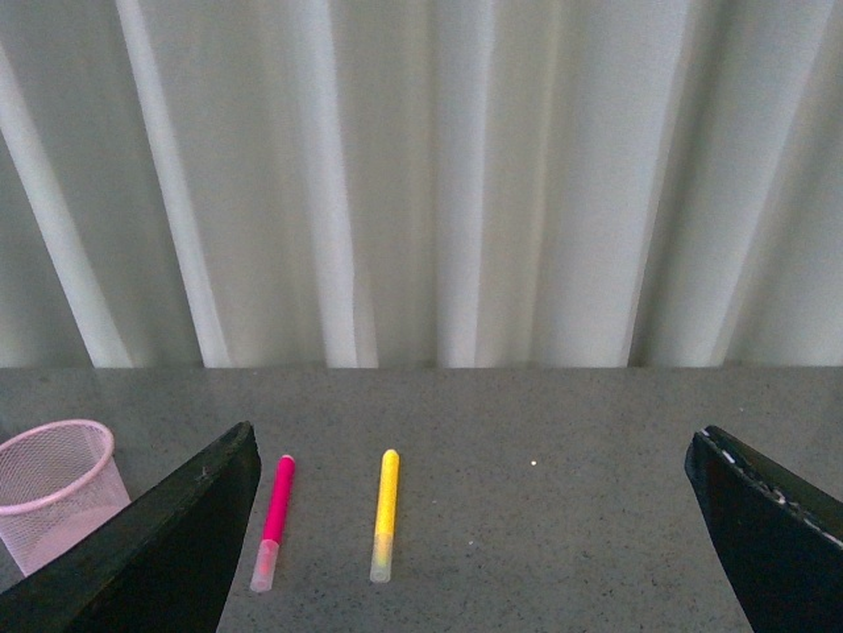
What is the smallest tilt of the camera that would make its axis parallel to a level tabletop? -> 28 degrees
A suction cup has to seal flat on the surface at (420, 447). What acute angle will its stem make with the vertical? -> 0 degrees
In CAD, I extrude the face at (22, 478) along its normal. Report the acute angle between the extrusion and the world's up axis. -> 66 degrees
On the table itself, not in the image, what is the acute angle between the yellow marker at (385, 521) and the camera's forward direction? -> 2 degrees
